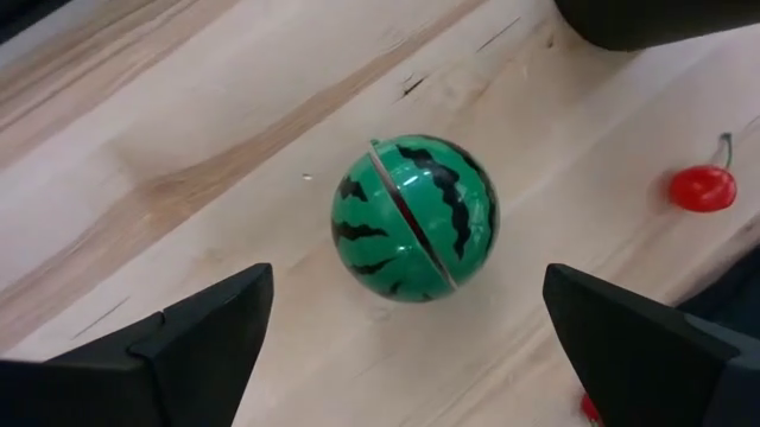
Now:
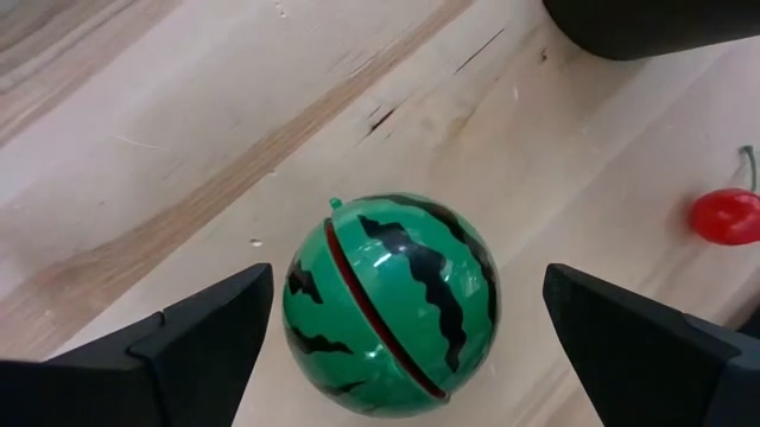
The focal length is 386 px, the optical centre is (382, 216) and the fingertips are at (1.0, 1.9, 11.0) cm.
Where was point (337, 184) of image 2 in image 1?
[374, 134]
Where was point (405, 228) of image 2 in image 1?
[430, 153]
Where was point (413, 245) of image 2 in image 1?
[436, 165]
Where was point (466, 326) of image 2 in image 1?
[470, 225]
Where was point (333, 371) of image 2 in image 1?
[368, 253]
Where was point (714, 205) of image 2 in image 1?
[690, 178]
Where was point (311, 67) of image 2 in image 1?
[359, 40]
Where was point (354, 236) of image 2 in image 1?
[392, 160]
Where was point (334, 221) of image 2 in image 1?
[376, 151]
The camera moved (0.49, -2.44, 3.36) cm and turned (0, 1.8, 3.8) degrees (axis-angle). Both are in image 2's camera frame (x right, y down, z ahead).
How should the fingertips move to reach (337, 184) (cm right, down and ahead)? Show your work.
Same point in image 1: (374, 134)
Lens distortion: small
With the camera's turn undone = (374, 134) rotated by (0, -1.8, -3.8) degrees = (356, 135)
Disparity in y = 135 - 184 = -49 px
Pixels from centre = 135 - 216 = -81 px
Depth = (focal length * move down - pixels from centre * move ahead) / disparity = (386 * (-2.44) - (-81) * 3.36) / (-49) = (-941.84 - (-272.16)) / (-49) = -669.68 / (-49) = 13.7 cm
Right of the camera = (x - centre x) * depth / focal length = (337 - 382) * 13.7 / 386 = -1.6 cm
Down from the camera = (y - centre y) * depth / focal length = (184 - 216) * 13.7 / 386 = -1.1 cm
From the fingertips = (right, down, depth) - fingertips = (-1.6, -1.1, 13.7) - (1.0, 1.9, 11.0) = (-2.6, -3.0, 2.7) cm
Between the fingers? no
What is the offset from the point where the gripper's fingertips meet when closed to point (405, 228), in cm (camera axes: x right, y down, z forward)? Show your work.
Same point in image 1: (430, 153)
Lens distortion: small
With the camera's turn undone = (430, 153) rotated by (0, -1.8, -3.8) degrees = (413, 151)
Disparity in y = 151 - 228 = -77 px
Pixels from centre = 151 - 216 = -65 px
Depth = (focal length * move down - pixels from centre * move ahead) / disparity = (386 * (-2.44) - (-65) * 3.36) / (-77) = (-941.84 - (-218.4)) / (-77) = -723.44 / (-77) = 9.4 cm
Right of the camera = (x - centre x) * depth / focal length = (405 - 382) * 9.4 / 386 = 0.6 cm
Down from the camera = (y - centre y) * depth / focal length = (228 - 216) * 9.4 / 386 = 0.3 cm
From the fingertips = (right, down, depth) - fingertips = (0.6, 0.3, 9.4) - (1.0, 1.9, 11.0) = (-0.4, -1.6, -1.6) cm
Between the fingers? no
